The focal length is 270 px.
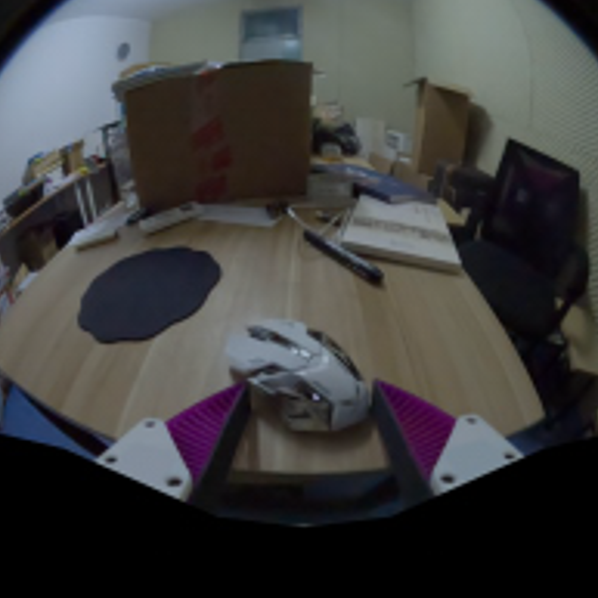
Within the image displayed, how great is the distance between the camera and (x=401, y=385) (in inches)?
8.16

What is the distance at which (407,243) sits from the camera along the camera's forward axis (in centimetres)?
36.5

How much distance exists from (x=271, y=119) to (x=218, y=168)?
15.4 centimetres

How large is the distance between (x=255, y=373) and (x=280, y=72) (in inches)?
21.18

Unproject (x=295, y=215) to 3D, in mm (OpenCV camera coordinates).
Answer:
(-6, -154, 484)

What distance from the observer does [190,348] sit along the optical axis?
9.53 inches

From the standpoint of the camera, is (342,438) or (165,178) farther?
(165,178)

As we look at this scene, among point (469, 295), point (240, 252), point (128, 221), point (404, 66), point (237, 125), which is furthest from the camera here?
point (404, 66)

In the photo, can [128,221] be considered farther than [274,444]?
Yes

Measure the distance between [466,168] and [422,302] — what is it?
165.0 cm

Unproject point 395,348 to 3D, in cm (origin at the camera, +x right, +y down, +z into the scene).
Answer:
(8.9, 4.7, 24.0)

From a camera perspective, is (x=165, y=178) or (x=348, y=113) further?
(x=348, y=113)

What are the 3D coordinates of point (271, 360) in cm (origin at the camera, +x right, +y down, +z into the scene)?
(-2.0, 4.4, 18.7)

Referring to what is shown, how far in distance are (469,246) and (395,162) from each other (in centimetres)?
163.8

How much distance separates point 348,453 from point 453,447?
105mm

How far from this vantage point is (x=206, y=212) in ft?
1.695

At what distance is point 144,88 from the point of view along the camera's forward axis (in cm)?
36.5

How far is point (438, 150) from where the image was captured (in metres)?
1.652

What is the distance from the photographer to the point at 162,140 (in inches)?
17.81

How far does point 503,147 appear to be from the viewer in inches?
48.34

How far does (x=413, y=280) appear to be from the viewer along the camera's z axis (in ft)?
1.057

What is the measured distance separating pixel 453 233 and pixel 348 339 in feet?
4.217

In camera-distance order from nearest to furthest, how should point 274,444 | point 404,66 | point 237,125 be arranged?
point 274,444 → point 237,125 → point 404,66
